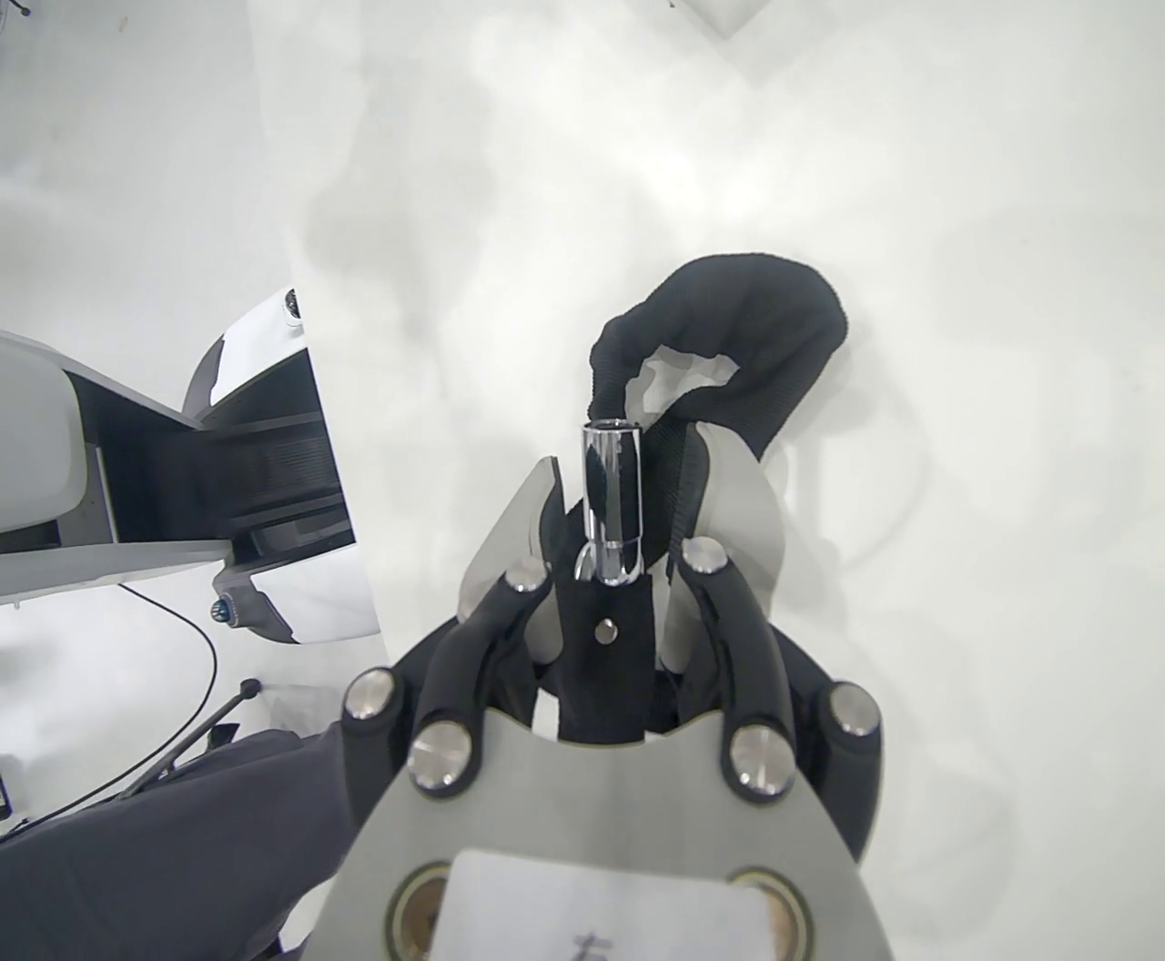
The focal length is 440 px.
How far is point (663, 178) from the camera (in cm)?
15.8
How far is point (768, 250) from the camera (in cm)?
14.7
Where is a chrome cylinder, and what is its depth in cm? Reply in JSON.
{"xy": [612, 505], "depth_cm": 10.7}
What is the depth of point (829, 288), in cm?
12.9
